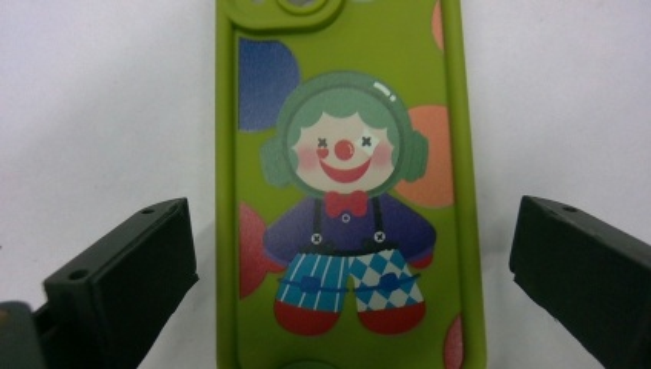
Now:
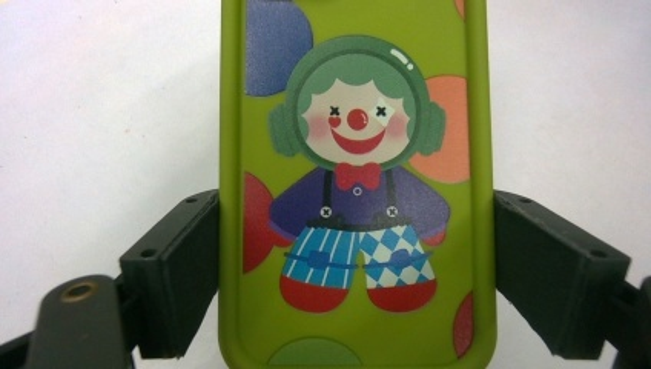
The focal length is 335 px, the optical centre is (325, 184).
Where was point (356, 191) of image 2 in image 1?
moved
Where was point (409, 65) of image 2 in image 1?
moved
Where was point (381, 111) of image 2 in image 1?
moved
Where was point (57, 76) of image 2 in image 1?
out of view
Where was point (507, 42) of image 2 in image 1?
out of view
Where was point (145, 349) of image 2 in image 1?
on the gripper
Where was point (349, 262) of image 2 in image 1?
moved
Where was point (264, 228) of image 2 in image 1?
moved
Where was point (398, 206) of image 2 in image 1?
moved
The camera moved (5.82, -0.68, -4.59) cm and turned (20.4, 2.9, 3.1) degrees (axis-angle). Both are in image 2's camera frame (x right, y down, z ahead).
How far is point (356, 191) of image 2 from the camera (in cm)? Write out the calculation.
Match in image 1: it moved, so can't triangulate
Depth by eye ≈ 8.3 cm
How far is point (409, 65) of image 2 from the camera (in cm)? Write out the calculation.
Match in image 1: it moved, so can't triangulate
Depth by eye ≈ 8.5 cm
